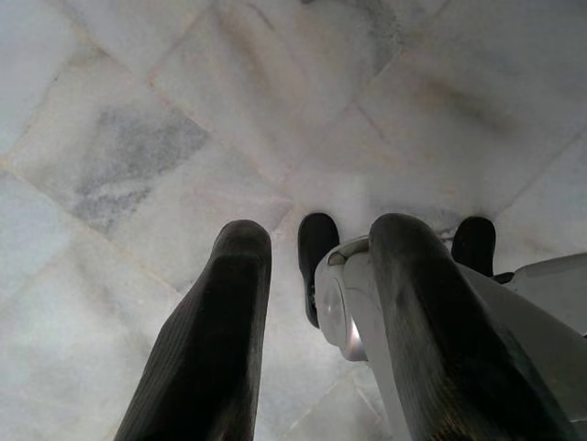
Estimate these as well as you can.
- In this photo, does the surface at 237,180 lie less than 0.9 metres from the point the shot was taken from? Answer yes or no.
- yes
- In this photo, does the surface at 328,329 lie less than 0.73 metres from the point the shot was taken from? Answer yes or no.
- yes
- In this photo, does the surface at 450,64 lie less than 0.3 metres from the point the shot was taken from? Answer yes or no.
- no
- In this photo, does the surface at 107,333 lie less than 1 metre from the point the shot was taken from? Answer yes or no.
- yes
